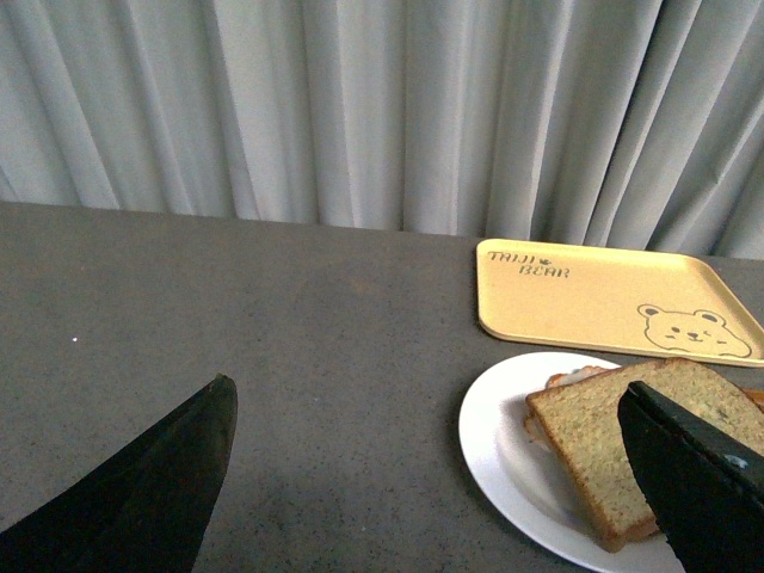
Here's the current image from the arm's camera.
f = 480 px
* **fingers to the plate at (497, 435) forward along the tool axis:** 197 millimetres
* **the plate at (497, 435) left-right relation to gripper:** right
